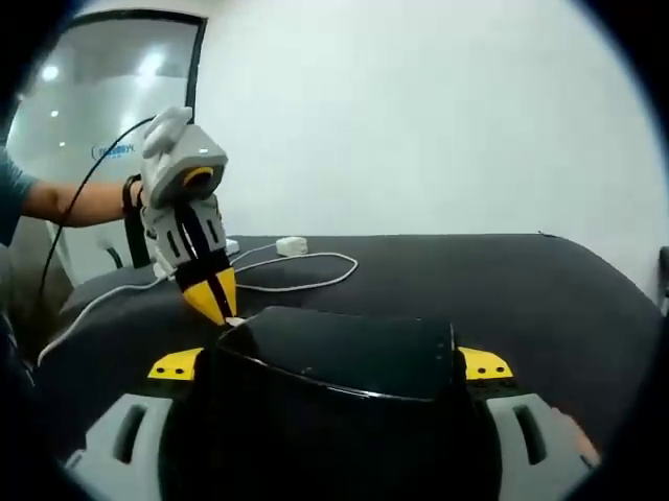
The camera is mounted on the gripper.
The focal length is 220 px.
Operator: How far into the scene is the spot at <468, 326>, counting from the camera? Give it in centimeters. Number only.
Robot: 13.3
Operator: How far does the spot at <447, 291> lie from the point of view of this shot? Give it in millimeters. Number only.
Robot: 193
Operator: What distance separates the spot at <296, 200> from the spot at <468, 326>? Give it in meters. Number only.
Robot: 0.578
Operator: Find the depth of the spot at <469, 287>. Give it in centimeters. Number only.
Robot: 19.1
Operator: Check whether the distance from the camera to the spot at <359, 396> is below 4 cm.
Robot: no
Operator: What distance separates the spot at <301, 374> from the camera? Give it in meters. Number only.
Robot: 0.090
